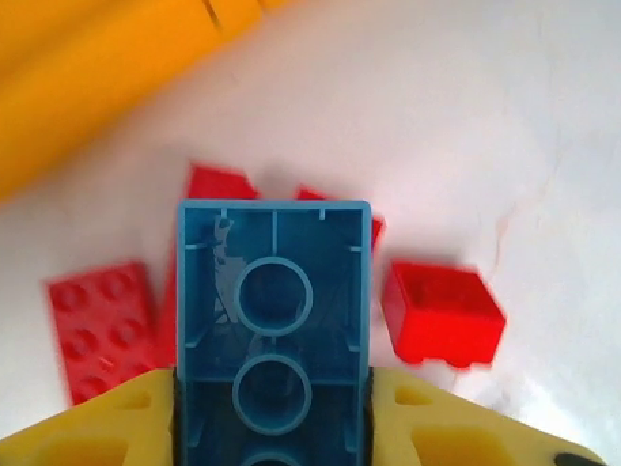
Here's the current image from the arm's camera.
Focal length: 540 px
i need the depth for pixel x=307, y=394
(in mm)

around 84 millimeters

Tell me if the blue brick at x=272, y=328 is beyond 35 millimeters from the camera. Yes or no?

yes

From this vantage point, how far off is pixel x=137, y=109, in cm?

around 19.9 centimeters

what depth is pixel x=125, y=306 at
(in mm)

around 175 millimeters

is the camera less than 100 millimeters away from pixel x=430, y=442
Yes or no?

yes

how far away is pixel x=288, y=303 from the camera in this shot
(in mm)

around 91 millimeters

